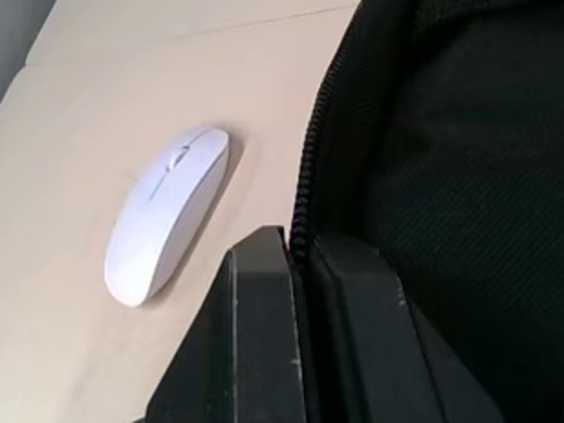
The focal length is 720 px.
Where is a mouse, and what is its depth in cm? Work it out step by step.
Location: (169, 204)
Opposite edges: (116, 297), (211, 126)
Size in the image = √((211 - 116)² + (297 - 126)²) = 196 px
Real size ≈ 11.0 cm
Depth = focal length × real size / size in the image = 720 × 11.0 / 196 = 40.4 cm
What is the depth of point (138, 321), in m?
0.386
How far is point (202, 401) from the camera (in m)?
0.066
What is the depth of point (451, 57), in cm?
12.7
